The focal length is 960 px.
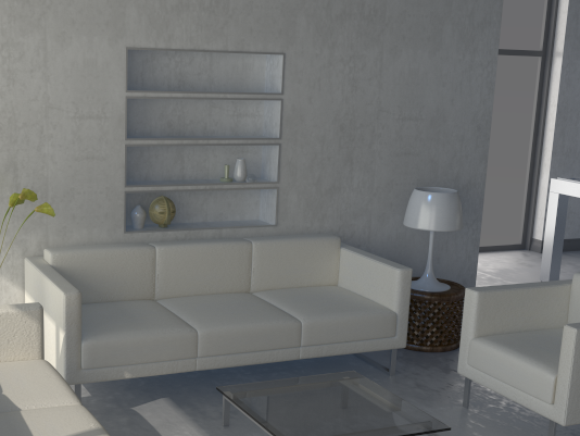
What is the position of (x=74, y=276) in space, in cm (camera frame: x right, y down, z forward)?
(-110, 30, 487)

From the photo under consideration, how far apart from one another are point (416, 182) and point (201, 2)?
69.9 inches

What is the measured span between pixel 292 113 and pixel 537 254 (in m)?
3.96

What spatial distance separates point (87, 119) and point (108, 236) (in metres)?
0.64

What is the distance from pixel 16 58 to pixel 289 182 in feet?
5.59

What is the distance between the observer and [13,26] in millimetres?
4765

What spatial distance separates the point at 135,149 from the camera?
5.39 meters

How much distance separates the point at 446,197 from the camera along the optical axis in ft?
18.4

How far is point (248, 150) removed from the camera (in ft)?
18.8

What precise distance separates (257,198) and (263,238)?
18.0 inches

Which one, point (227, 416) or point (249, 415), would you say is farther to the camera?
point (227, 416)

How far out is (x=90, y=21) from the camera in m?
4.94

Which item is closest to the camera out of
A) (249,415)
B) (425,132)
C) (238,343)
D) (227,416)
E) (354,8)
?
(249,415)

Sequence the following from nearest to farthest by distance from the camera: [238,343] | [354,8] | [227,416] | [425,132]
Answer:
[227,416], [238,343], [354,8], [425,132]

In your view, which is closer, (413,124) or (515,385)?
(515,385)

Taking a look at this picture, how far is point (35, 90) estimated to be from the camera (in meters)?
4.86

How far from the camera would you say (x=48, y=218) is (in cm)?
500

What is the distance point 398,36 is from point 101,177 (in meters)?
1.97

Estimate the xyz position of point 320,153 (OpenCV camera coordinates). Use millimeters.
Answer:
(179, -373, 5704)

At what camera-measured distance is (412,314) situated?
18.6 ft

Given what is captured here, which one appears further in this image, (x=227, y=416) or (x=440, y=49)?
(x=440, y=49)

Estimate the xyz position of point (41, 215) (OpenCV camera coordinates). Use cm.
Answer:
(-130, -1, 499)

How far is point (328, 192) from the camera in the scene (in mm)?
5775
